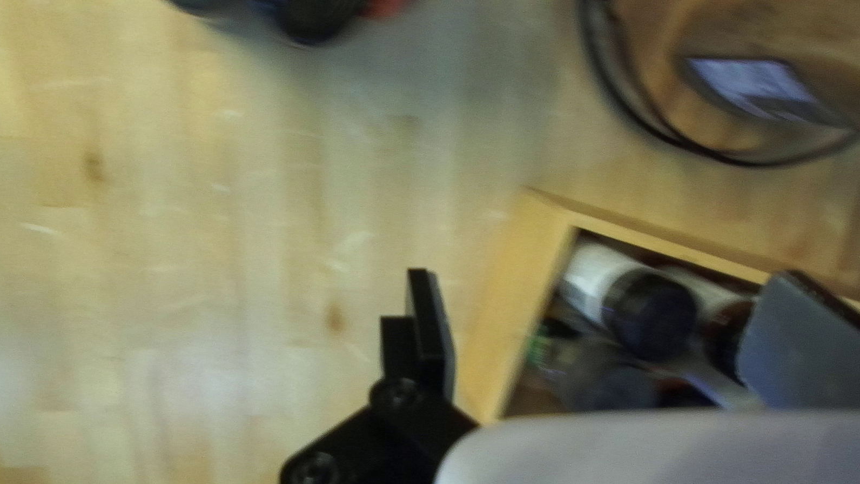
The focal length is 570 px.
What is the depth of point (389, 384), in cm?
12.0
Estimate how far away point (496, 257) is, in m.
0.392
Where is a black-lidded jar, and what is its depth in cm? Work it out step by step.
Location: (626, 297)
Edge pixels: (564, 273), (691, 334)
Span in pixels = sqrt((691 - 564)^2 + (334 - 273)^2) = 141 px
Real span ≈ 7.6 cm
Depth = focal length * real span / span in pixels = 570 * 7.6 / 141 = 30.7 cm
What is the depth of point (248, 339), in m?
0.387
